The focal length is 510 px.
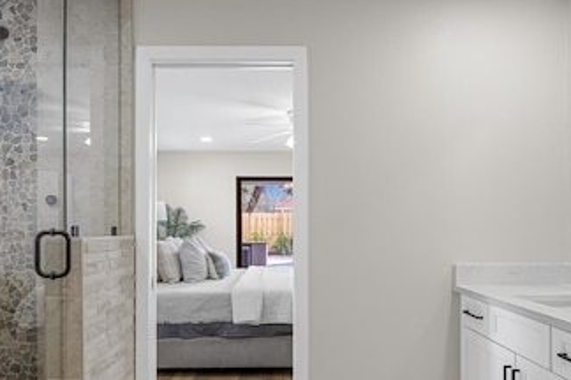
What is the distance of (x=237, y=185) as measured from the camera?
835 centimetres

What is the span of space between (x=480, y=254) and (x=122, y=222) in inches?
75.1

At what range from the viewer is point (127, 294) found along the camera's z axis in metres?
2.64

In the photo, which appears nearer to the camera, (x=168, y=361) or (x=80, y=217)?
(x=80, y=217)

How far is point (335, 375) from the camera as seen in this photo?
2.63 meters

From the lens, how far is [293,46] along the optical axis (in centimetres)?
281

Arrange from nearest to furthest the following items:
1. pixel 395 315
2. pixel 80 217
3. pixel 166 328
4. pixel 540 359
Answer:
pixel 540 359 → pixel 80 217 → pixel 395 315 → pixel 166 328

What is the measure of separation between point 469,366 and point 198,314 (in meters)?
2.51

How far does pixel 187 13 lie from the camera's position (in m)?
2.84

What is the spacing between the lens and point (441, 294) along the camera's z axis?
2663 mm

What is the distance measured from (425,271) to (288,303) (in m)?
1.84

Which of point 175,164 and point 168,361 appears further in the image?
point 175,164

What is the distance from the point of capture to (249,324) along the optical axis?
428 centimetres

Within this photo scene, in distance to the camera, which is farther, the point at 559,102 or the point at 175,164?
the point at 175,164

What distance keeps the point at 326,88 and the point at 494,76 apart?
35.4 inches

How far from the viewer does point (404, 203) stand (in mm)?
2726

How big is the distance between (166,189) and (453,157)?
622 cm

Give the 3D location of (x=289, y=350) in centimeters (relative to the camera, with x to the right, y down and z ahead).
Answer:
(4, 138, 426)

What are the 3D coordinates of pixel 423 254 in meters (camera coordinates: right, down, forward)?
(0.74, 0.35, 2.70)

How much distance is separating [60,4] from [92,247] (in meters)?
0.98

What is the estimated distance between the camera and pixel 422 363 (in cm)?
262

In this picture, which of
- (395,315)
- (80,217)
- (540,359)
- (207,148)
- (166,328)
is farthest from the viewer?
(207,148)

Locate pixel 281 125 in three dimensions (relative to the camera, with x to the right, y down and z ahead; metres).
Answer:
(-0.04, -0.76, 6.39)
